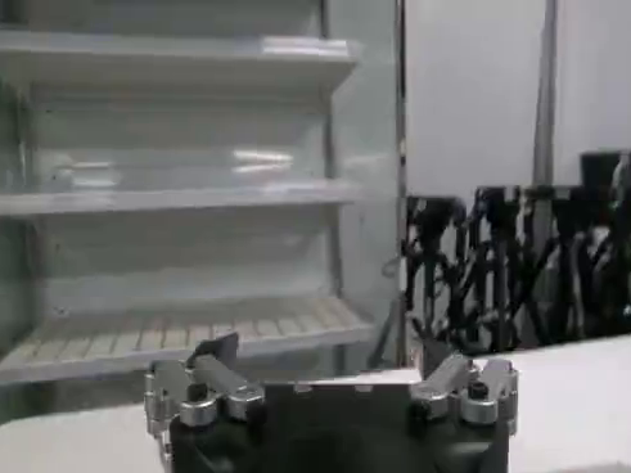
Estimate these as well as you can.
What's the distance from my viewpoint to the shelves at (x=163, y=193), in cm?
Approximately 91.2 centimetres
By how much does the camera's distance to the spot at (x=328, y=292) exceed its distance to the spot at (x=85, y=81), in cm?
Approximately 30.5 centimetres
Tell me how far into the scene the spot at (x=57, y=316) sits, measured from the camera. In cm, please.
Approximately 120.5 centimetres
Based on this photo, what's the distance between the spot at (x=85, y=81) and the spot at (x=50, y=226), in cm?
Approximately 42.1 centimetres
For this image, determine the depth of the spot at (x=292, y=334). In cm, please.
Approximately 104.5 centimetres
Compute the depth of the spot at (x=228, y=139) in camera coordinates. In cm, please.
Approximately 133.5 centimetres
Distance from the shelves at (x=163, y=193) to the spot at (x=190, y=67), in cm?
Approximately 36.0 centimetres
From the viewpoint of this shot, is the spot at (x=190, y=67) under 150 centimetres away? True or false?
True
